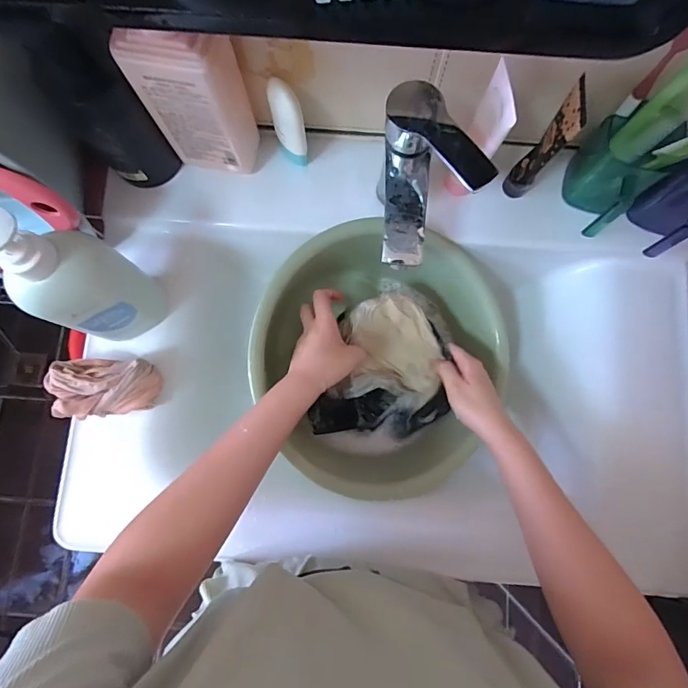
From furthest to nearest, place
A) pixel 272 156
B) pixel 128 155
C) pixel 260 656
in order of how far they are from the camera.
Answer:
pixel 272 156 → pixel 128 155 → pixel 260 656

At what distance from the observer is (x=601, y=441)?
49.9cm

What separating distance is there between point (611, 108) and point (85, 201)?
594mm

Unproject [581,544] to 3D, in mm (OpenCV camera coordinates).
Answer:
(202, 170, 364)

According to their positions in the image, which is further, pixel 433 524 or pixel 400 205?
pixel 433 524

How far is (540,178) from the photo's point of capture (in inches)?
19.90

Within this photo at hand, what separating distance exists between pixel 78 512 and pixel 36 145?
404 mm

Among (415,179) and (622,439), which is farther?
(622,439)

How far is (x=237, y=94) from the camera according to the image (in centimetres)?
41.7

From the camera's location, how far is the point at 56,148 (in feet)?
1.539

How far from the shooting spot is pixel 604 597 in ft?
1.106

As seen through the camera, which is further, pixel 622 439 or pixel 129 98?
pixel 622 439

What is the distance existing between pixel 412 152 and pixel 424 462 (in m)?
0.336

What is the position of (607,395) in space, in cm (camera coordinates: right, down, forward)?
(30.8, 6.1, 50.1)

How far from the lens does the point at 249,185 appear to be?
518mm

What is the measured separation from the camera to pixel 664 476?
0.467 m

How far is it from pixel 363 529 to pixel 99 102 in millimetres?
494

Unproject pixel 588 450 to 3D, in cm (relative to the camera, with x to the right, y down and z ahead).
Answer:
(28.8, 12.6, 50.6)

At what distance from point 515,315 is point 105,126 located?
0.539 m

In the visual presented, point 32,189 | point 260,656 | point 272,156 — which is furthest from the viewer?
point 272,156

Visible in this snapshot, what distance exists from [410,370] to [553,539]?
223 millimetres

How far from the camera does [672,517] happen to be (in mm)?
460

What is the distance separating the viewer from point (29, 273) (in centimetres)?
33.5
